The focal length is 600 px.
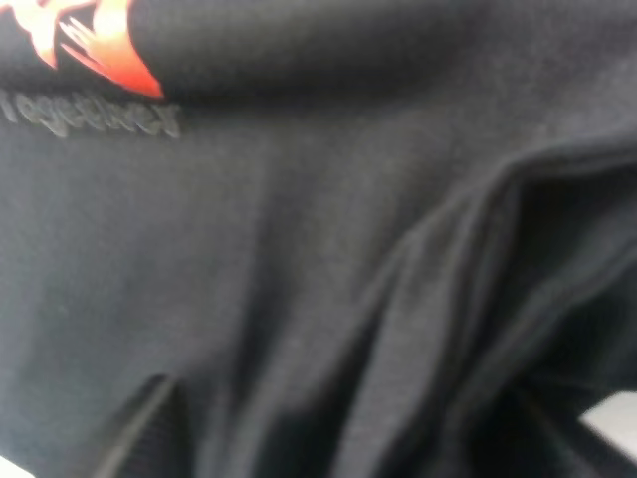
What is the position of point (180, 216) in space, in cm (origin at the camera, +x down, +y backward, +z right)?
(-0.7, -15.5, -3.5)

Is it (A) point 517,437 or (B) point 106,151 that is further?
(B) point 106,151

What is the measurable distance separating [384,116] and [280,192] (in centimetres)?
3.0

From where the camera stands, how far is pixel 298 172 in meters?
0.138

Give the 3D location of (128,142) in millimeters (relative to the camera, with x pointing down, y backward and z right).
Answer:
(-27, -164, -51)

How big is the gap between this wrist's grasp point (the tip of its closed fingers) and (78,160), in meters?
0.104

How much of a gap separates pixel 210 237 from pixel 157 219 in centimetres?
1.8

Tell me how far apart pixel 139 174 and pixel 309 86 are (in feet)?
0.187

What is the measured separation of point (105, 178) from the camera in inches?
6.57

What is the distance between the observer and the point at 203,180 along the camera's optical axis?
0.500 feet

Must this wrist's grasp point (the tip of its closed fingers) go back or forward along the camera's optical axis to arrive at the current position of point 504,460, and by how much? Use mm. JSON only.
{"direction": "back", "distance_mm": 26}

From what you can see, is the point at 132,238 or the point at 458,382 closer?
the point at 458,382

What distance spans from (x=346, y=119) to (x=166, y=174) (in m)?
0.053

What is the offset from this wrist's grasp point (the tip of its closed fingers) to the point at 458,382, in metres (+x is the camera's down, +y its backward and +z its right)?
(-0.005, 0.007, 0.022)

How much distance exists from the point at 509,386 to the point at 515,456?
0.025 metres

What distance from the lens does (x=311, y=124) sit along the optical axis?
136mm

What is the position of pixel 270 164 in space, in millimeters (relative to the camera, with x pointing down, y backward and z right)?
(-18, -142, -11)

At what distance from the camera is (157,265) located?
0.519 feet

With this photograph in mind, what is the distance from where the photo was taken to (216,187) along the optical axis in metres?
0.150

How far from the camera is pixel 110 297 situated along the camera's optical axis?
6.50 inches

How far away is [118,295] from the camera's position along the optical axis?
164mm

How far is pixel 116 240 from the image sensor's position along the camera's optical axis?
6.46 inches

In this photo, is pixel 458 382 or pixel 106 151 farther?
pixel 106 151

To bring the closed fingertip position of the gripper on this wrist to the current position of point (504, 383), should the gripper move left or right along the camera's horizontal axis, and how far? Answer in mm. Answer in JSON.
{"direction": "right", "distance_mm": 30}
